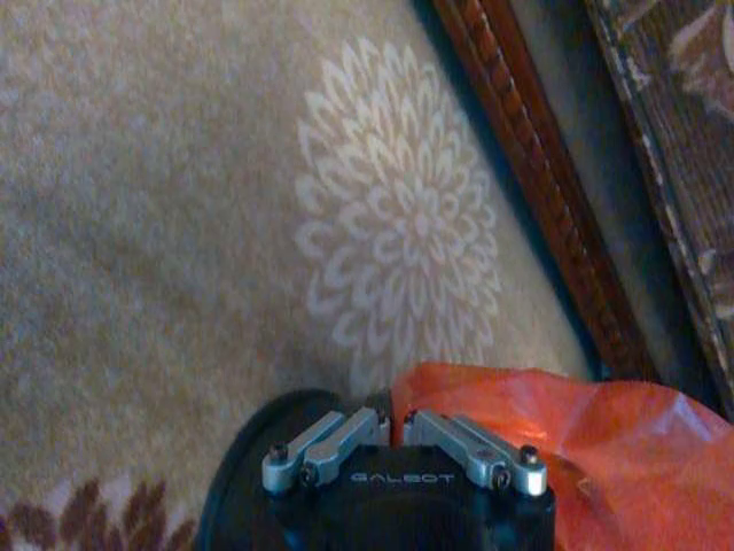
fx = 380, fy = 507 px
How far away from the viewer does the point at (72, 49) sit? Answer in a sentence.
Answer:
Seen from the camera, the point at (72, 49) lies at a depth of 30.3 centimetres.
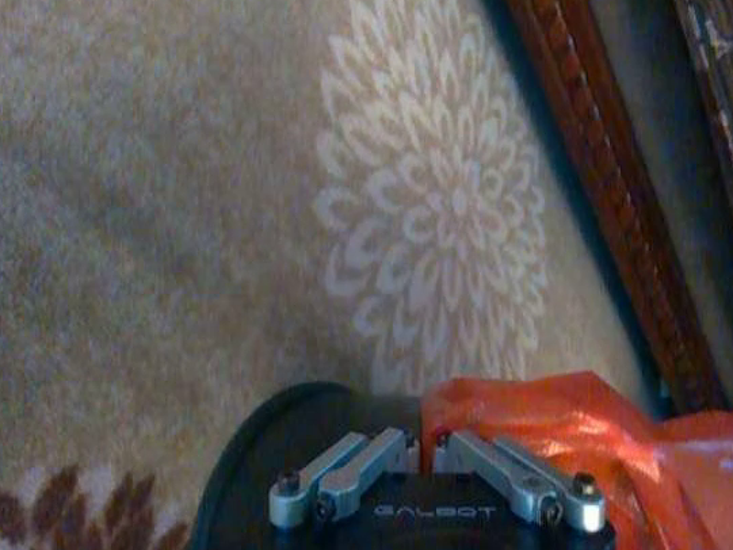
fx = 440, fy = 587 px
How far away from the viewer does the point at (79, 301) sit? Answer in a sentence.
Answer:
Seen from the camera, the point at (79, 301) lies at a depth of 30.9 centimetres.
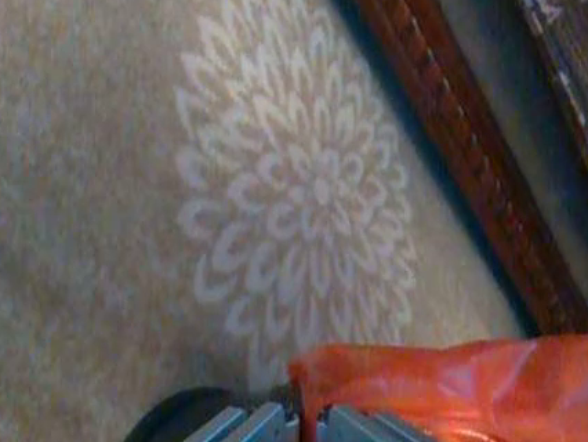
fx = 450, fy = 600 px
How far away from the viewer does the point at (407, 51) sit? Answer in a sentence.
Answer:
Seen from the camera, the point at (407, 51) lies at a depth of 61.8 centimetres.
